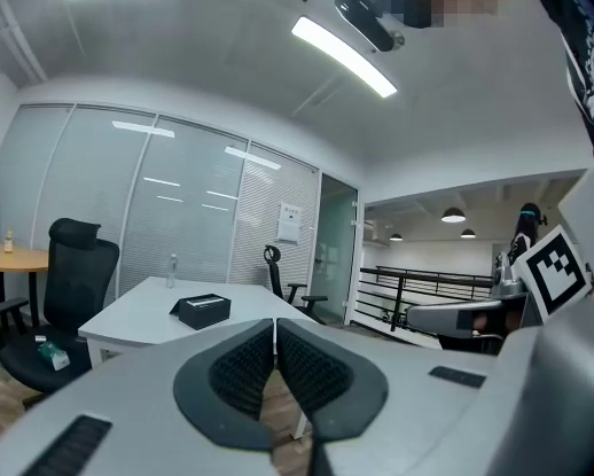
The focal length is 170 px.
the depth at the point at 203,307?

Estimated at 0.59 metres.

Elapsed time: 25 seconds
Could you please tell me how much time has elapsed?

25 seconds

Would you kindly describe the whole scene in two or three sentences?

The photo shows a bright office with frosted glass walls, a white table holding a dark box and a bottle, and black office chairs nearby. On the right, a dark railing stands beyond the glass door, and a black-and-white square marker is visible on a piece of equipment. Black gripper fingers fill the lower middle of the view, and a long light shines on the ceiling.

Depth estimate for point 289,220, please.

Point 289,220 sits about 2.11 metres away.

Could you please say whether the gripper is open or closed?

The gripper looks closed, with its fingertips together.

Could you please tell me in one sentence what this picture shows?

It shows a wide-angle view of an office with a white table, dark chairs and frosted glass partitions, with black gripper fingers in the foreground.

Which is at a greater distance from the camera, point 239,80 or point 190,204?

Point 239,80 is further.

